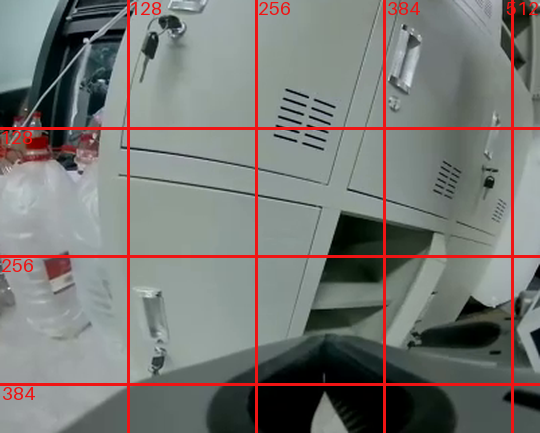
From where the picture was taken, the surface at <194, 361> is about 32.0 cm away.
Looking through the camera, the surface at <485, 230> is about 33.9 cm away.
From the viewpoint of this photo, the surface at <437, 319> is 40.8 cm away.
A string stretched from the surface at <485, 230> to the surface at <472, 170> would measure 20.8 cm.
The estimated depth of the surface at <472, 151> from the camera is 27.0 cm.
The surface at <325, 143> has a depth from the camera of 24.5 cm.
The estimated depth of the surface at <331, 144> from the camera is 24.6 cm.
